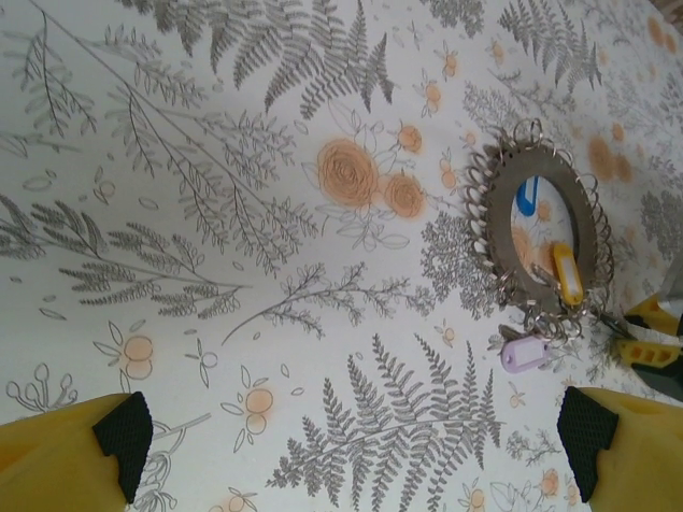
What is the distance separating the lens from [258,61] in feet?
0.724

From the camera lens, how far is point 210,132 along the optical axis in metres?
0.201

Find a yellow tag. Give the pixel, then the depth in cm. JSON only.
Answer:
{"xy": [566, 273], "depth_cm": 32.1}

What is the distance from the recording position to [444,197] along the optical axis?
276 millimetres

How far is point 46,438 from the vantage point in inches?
2.83

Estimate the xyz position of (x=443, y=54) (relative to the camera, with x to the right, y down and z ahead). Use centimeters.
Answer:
(7.3, -14.5, 29.9)

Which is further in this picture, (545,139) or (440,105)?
(545,139)

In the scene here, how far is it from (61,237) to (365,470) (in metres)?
0.178

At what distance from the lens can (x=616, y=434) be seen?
0.246ft

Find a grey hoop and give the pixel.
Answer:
(541,229)

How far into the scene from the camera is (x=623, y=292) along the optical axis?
37.8 centimetres

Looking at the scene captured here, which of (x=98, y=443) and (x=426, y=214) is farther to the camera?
(x=426, y=214)

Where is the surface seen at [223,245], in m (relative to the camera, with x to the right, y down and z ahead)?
(-0.055, -0.005, 0.196)

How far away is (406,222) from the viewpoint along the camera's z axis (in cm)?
25.5

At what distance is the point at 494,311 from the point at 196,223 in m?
0.201

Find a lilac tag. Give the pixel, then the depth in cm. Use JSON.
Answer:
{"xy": [523, 353], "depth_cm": 29.3}

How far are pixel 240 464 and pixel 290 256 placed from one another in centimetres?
9.8

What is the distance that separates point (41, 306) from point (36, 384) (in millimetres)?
29

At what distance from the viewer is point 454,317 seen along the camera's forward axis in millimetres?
264

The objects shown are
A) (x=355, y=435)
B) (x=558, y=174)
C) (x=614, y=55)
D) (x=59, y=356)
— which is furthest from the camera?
(x=614, y=55)
